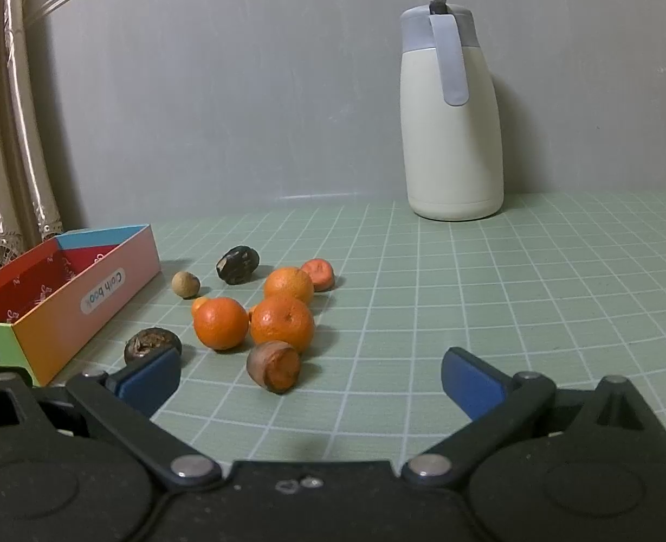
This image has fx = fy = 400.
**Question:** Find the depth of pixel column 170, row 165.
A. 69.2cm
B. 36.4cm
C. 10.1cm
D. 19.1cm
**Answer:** A

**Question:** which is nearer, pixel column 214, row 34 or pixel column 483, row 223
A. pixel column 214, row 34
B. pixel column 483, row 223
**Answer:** B

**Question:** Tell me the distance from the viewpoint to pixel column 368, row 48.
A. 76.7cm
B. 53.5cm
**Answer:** B

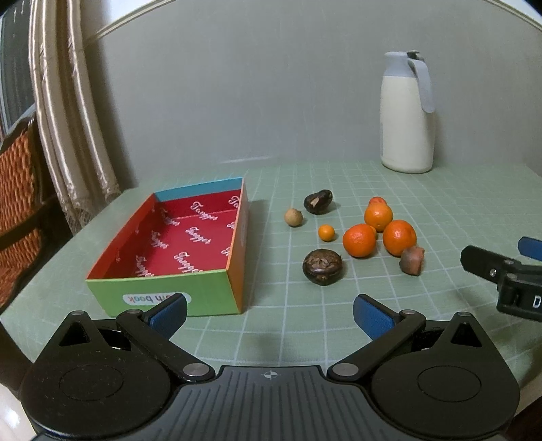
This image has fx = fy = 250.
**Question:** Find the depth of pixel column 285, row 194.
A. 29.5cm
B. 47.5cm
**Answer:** B

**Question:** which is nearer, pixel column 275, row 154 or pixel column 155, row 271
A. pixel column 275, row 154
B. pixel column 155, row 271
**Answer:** B

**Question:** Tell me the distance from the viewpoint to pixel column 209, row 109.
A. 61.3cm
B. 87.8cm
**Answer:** A

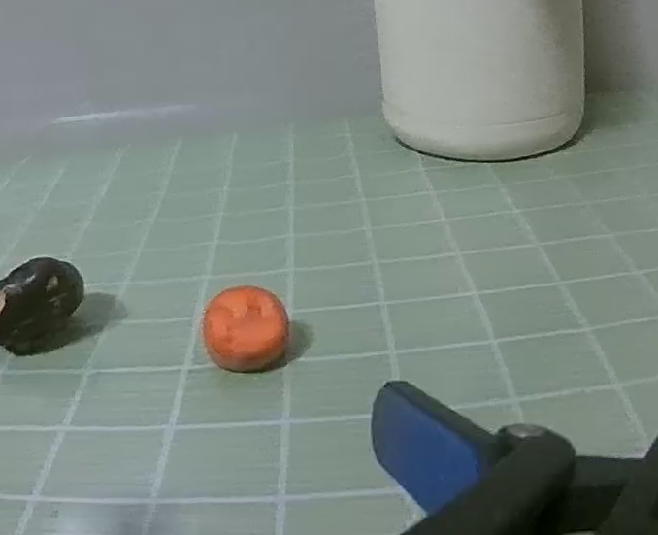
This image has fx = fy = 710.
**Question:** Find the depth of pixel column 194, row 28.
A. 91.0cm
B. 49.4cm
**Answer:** B

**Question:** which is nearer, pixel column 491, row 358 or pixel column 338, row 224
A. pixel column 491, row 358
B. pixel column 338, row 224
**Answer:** A

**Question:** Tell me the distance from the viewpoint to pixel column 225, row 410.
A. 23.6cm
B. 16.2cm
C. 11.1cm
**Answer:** A

